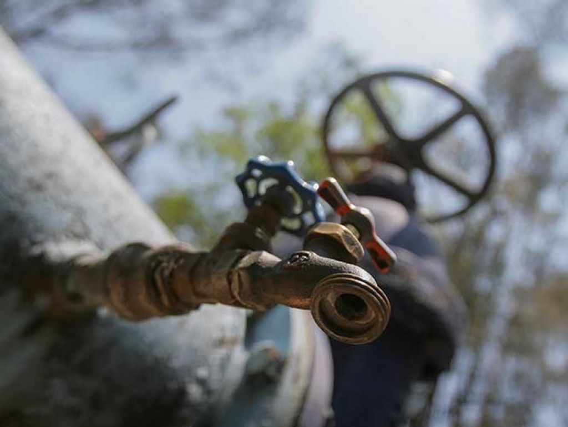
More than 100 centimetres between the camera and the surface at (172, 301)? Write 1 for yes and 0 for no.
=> 0
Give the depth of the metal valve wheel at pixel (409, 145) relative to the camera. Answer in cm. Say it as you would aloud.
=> one hundred forty-three centimetres
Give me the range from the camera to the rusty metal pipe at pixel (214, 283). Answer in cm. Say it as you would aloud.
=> fifty-nine centimetres
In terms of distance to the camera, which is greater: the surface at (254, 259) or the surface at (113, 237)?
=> the surface at (113, 237)
